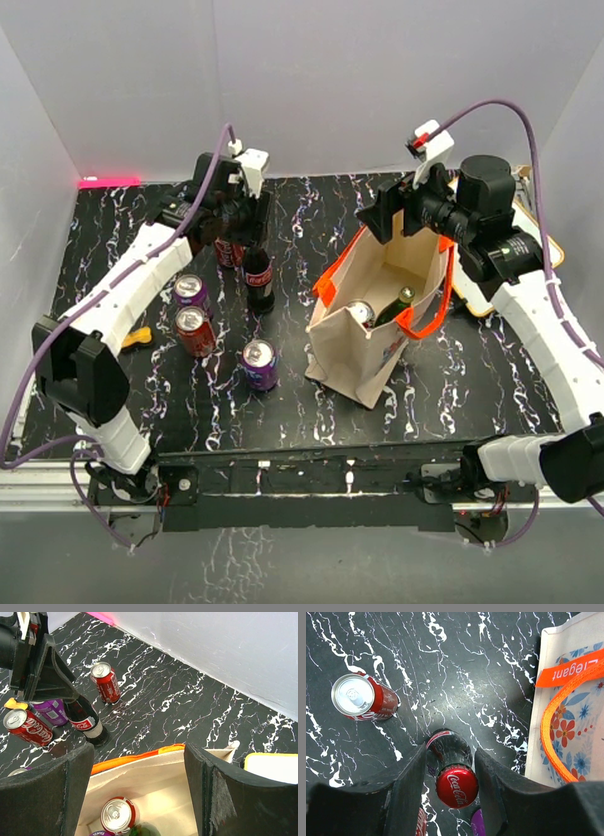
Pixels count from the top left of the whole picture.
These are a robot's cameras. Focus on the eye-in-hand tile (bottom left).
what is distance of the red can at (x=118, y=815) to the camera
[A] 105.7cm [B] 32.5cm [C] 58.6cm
B
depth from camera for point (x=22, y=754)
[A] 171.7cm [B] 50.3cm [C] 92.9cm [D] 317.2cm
B
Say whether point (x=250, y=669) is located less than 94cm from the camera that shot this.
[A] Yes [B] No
A
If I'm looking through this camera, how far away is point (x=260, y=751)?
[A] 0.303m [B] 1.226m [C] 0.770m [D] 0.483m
D
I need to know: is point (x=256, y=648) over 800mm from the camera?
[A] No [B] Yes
A
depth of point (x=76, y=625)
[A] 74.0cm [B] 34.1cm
A
